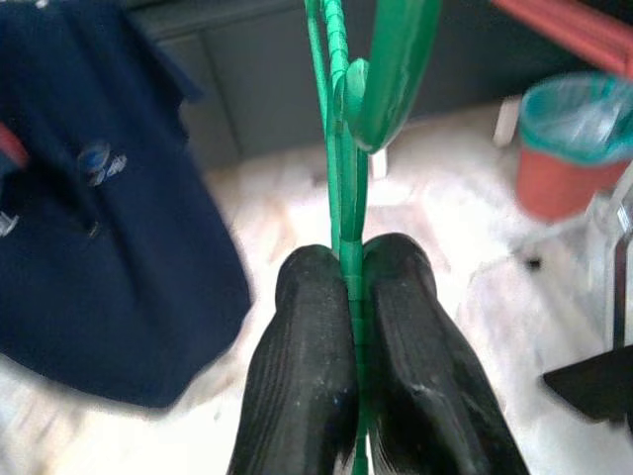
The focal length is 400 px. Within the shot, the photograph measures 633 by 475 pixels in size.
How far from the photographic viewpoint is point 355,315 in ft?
0.27

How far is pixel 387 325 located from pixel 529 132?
0.94 metres

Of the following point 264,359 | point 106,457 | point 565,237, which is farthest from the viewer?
point 565,237

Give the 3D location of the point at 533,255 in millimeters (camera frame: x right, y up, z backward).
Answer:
(486, -46, -934)

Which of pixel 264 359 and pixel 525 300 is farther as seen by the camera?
pixel 525 300

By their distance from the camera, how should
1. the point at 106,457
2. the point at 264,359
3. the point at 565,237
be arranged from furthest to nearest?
the point at 565,237
the point at 106,457
the point at 264,359

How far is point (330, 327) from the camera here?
0.212 ft

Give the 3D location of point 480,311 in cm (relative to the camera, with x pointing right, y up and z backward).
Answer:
(33.5, -16.1, -86.3)

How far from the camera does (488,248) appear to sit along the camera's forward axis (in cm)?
96.2

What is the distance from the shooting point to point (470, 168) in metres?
1.15

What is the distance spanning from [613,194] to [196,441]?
2.711 feet

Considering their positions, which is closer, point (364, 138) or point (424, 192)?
point (364, 138)

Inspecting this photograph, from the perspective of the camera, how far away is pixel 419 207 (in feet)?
3.53

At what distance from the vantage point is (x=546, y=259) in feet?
3.04

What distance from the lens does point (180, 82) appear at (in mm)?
474

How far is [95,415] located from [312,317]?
0.95 metres

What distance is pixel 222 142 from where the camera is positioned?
921 millimetres

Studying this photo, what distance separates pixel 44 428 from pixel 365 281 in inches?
39.59

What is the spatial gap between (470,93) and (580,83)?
24.8 centimetres

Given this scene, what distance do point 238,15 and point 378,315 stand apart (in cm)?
83.5

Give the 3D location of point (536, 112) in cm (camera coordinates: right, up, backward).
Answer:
(48.6, 28.3, -92.0)

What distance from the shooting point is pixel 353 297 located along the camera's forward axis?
8.4 cm
